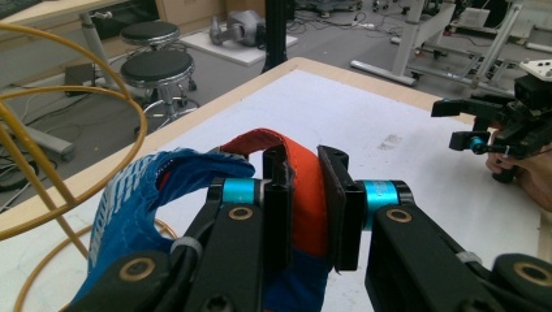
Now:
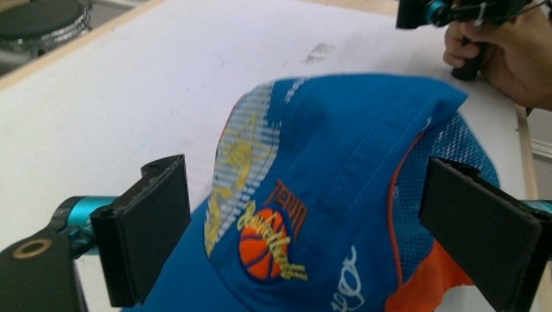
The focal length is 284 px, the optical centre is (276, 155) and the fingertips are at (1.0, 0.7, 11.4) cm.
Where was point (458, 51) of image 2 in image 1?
[496, 163]
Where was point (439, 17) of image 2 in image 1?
[477, 149]
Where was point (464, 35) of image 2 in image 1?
[498, 158]
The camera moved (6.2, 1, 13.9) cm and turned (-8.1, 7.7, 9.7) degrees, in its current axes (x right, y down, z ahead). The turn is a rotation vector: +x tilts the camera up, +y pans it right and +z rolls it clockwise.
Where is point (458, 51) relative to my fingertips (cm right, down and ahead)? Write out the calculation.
Same point in image 1: (496, 163)
Lens distortion: small
With the camera's turn undone = (496, 163) rotated by (8.1, -7.7, -9.7) degrees = (438, 92)
Disparity in y = 92 - 51 = 41 px
Pixels from centre = 92 - 155 = -63 px
Depth = (focal length * move down - pixels from centre * move ahead) / disparity = (284 * 1 - (-63) * 13.9) / 41 = (284 - (-875.7)) / 41 = 1159.7 / 41 = 28.3 cm
Right of the camera ≈ 18.4 cm
Down from the camera ≈ -10.6 cm
Offset = (right, down, depth) - fingertips = (18.4, -10.6, 28.3) - (1.0, 0.7, 11.4) = (17.4, -11.3, 16.9) cm
Between the fingers? no
